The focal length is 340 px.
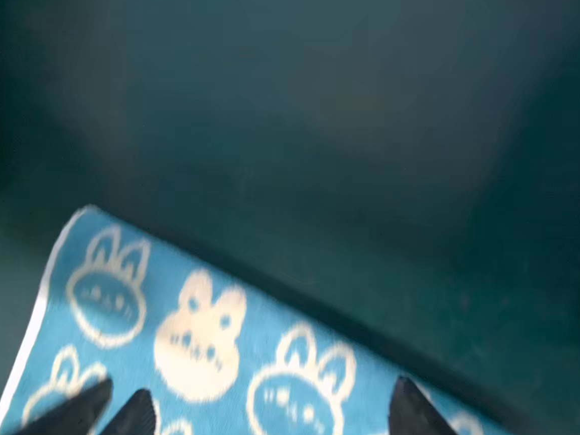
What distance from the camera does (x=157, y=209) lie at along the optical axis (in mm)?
199

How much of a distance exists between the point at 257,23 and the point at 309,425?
0.21 meters

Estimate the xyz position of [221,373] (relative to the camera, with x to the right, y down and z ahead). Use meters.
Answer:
(-0.038, 0.079, 0.181)

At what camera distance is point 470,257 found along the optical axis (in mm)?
179

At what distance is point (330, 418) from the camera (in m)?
0.17

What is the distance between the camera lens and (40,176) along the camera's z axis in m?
0.21

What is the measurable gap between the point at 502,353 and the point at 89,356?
22.1cm

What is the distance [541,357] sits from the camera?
0.566ft

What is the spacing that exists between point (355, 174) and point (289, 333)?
0.09m

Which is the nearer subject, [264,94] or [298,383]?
[298,383]

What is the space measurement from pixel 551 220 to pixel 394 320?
87 mm

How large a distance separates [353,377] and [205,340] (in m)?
0.08

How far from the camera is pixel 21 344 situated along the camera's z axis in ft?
0.66

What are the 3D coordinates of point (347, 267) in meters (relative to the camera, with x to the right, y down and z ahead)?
(0.030, 0.025, 0.185)

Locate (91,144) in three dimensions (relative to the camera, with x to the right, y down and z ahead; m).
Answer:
(-0.129, -0.044, 0.207)

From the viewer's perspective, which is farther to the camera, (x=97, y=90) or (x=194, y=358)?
(x=97, y=90)

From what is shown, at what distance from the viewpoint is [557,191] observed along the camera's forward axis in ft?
0.58

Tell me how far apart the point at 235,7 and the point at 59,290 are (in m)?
0.19

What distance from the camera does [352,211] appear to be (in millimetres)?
187

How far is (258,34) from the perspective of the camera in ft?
0.66

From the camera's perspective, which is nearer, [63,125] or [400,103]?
[400,103]
